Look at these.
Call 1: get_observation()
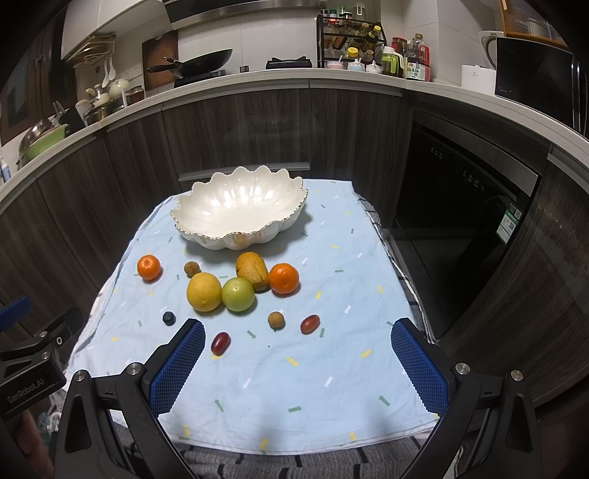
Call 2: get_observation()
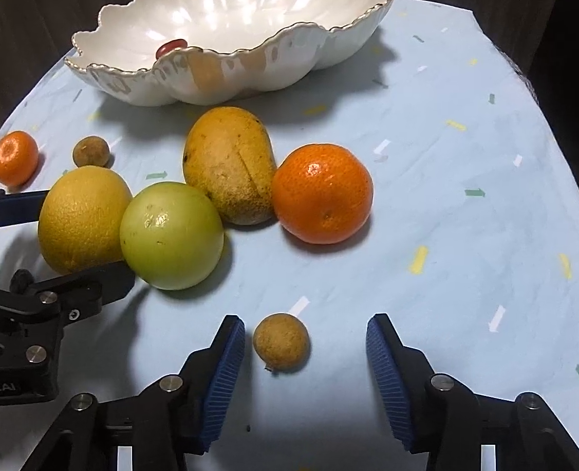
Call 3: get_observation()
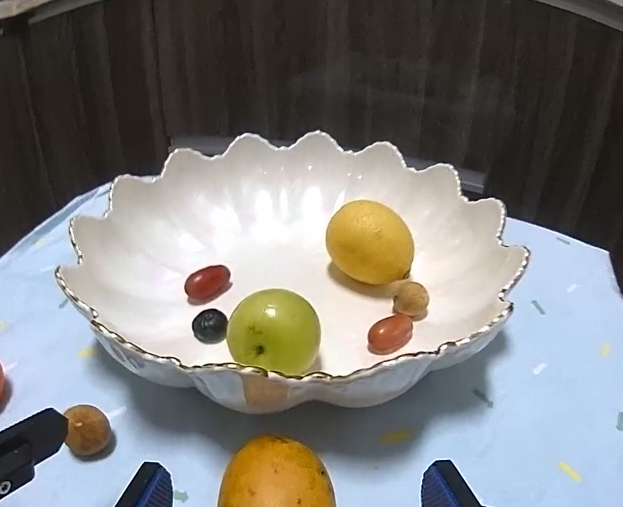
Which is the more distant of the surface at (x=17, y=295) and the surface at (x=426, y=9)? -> The surface at (x=426, y=9)
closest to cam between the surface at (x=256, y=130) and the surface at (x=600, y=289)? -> The surface at (x=600, y=289)
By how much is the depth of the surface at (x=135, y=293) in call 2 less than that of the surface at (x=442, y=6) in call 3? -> 406 millimetres
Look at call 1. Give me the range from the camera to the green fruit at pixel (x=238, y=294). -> 294 millimetres
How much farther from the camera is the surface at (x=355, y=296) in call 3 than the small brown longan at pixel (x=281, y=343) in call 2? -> 176 millimetres
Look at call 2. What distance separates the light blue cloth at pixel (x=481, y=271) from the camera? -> 136 millimetres
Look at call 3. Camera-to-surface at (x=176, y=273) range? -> 303 millimetres
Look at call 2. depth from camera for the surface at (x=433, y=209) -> 156 millimetres
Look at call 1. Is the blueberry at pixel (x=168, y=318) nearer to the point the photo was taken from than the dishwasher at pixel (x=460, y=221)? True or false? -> True
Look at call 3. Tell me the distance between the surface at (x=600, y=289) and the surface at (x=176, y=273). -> 338 millimetres
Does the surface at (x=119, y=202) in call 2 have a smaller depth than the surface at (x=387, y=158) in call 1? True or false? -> True
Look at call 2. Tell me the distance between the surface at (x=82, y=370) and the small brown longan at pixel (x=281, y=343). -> 106 millimetres
